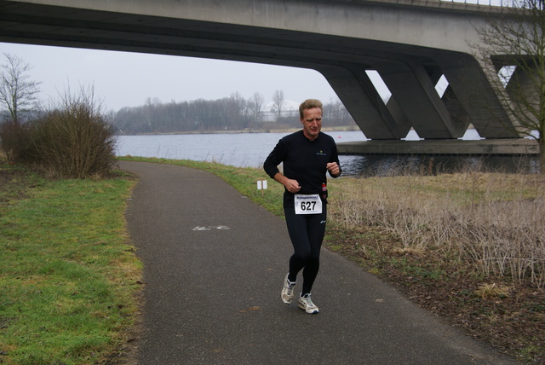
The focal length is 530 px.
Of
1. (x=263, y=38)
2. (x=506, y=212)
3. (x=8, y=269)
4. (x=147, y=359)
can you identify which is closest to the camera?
(x=147, y=359)

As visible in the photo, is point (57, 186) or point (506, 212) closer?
point (506, 212)

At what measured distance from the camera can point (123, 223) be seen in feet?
34.8

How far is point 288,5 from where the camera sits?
93.7ft

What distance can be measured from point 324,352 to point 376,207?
694 centimetres

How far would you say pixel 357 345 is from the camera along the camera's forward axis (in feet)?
14.5

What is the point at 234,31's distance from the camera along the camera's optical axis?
29.6m

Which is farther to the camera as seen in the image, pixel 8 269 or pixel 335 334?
pixel 8 269

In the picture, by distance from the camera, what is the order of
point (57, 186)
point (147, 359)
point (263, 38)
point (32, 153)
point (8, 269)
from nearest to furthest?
point (147, 359) < point (8, 269) < point (57, 186) < point (32, 153) < point (263, 38)

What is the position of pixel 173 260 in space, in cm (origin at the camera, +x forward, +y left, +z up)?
(759, 143, -112)

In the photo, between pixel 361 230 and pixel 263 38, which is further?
pixel 263 38

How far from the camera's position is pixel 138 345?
4.47 m

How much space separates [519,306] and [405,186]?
933cm

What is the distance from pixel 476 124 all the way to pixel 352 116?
13038 mm

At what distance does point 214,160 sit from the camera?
30.0 metres

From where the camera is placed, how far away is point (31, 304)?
5273 mm

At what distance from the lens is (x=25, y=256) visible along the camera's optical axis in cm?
743

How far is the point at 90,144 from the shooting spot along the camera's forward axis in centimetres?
1892

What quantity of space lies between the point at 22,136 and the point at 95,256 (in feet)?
62.7

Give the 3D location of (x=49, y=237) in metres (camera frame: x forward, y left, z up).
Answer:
(8.95, 3.78, -0.93)

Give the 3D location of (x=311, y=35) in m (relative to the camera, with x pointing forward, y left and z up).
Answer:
(30.47, -2.24, 8.50)

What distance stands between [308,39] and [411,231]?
1006 inches

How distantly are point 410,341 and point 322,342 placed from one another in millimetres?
765
